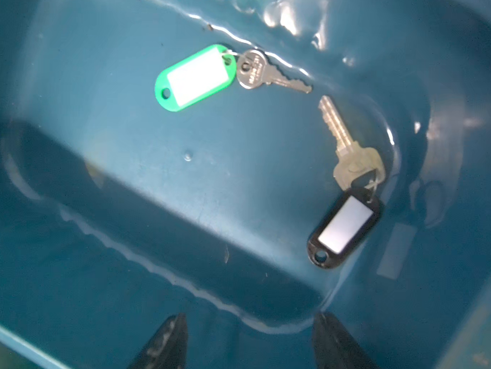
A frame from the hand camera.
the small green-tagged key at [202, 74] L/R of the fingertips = left
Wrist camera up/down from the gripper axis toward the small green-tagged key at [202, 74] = up
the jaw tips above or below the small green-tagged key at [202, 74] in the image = below
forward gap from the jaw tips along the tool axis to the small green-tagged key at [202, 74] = 86 mm
